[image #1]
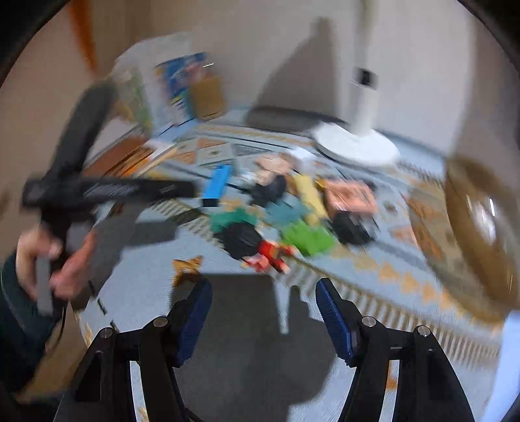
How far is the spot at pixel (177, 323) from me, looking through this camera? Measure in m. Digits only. 0.074
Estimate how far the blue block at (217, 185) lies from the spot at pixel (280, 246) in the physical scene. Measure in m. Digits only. 0.128
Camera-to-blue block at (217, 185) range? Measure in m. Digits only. 0.255
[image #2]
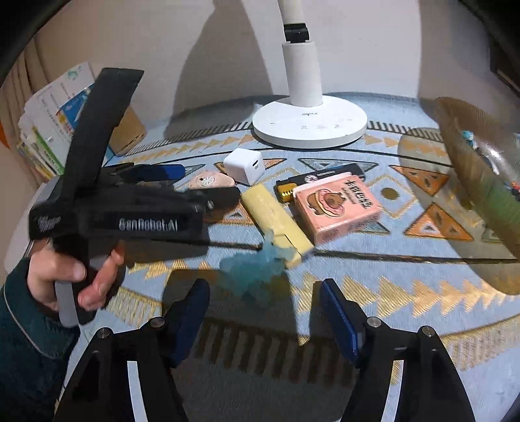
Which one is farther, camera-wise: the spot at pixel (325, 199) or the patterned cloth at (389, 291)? spot at pixel (325, 199)
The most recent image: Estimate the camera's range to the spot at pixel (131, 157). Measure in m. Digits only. 0.328
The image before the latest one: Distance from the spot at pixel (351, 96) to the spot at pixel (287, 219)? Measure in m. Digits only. 0.272
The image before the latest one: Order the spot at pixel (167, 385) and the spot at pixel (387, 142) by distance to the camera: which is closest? spot at pixel (167, 385)
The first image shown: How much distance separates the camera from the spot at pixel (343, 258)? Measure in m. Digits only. 0.181
